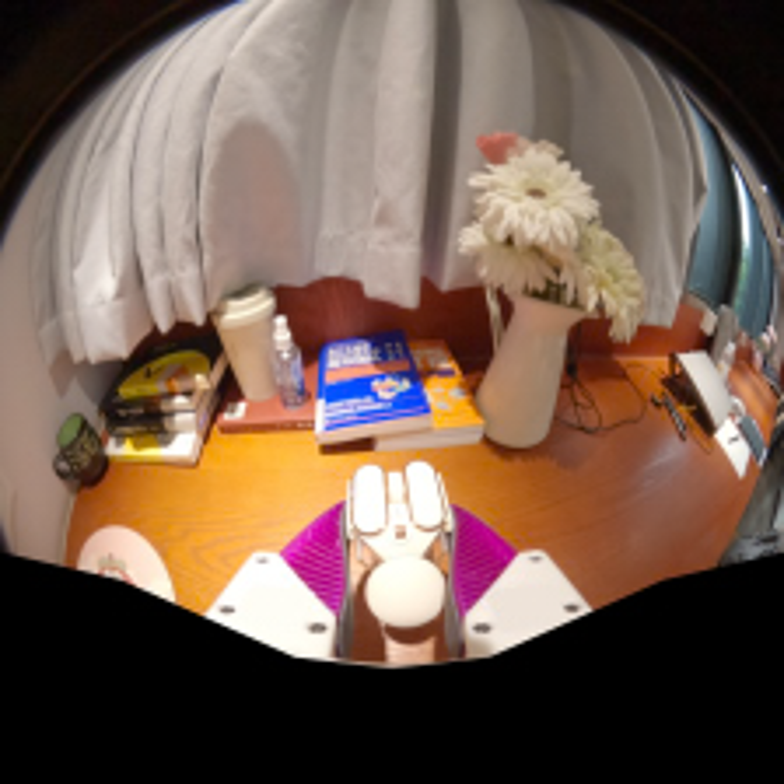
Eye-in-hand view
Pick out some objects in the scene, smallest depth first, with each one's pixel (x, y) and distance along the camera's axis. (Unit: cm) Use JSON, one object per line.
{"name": "white flower", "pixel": [533, 197], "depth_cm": 19.8}
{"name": "white flower", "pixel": [614, 281], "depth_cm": 21.6}
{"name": "white flower", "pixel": [516, 271], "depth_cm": 25.6}
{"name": "white vase", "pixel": [516, 397], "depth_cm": 37.3}
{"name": "clear spray bottle", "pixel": [288, 372], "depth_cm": 38.6}
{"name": "orange book", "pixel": [456, 418], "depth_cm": 40.2}
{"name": "red book", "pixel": [236, 414], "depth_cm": 41.1}
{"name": "blue book", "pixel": [369, 386], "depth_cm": 42.3}
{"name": "black cable", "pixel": [579, 397], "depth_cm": 50.6}

